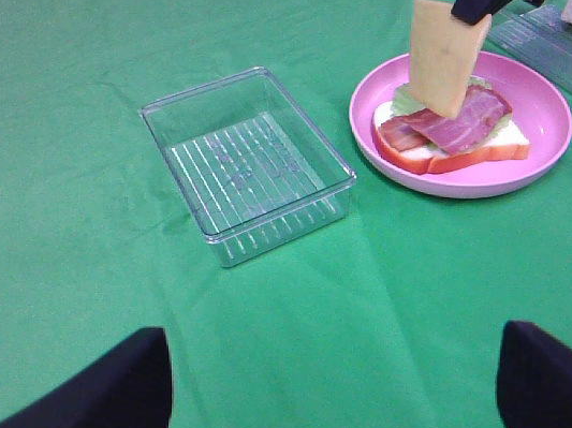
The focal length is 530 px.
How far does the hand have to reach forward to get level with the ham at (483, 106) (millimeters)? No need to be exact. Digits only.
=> 415
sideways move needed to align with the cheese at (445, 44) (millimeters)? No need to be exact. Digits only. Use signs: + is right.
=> 93
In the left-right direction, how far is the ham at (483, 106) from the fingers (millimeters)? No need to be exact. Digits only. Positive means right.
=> 151
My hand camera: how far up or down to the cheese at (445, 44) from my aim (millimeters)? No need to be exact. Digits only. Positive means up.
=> 55
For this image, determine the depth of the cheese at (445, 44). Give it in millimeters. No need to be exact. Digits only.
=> 416
